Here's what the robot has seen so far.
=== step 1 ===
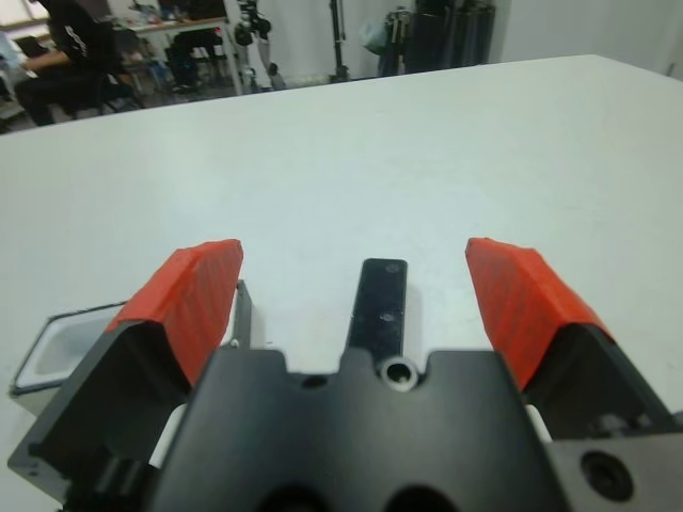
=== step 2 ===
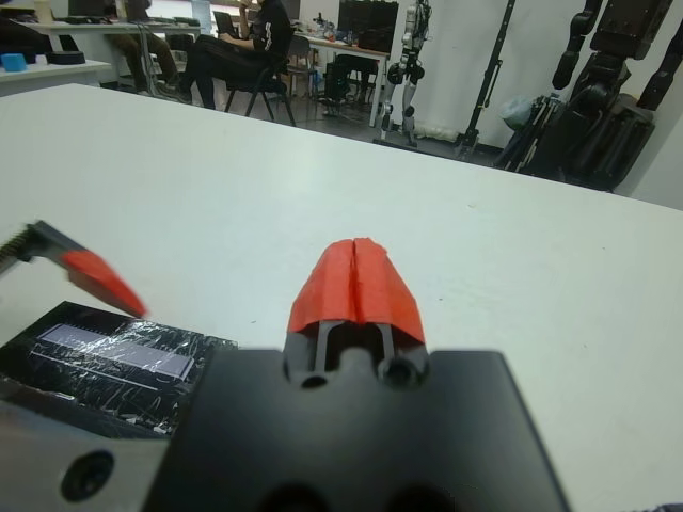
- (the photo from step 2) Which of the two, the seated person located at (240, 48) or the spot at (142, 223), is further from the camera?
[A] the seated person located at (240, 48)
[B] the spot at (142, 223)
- A
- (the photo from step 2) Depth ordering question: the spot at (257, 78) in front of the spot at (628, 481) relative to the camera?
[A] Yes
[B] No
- B
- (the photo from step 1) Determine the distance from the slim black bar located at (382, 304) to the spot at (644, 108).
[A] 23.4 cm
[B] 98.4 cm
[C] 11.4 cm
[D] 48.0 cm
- D
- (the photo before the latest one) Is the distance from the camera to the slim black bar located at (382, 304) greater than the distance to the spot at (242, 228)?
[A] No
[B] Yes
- A
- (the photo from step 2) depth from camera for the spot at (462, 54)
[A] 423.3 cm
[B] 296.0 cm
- B
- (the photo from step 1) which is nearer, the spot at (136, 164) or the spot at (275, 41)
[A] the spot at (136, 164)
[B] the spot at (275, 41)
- A
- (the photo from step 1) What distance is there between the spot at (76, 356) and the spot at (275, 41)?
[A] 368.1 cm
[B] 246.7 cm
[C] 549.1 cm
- A
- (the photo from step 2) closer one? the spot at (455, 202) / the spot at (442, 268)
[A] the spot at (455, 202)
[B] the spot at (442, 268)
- B
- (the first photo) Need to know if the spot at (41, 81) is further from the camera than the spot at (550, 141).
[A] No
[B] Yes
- B
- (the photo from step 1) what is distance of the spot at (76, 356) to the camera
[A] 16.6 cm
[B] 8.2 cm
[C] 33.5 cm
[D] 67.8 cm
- A
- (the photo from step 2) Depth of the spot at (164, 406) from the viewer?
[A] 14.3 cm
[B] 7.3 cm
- A
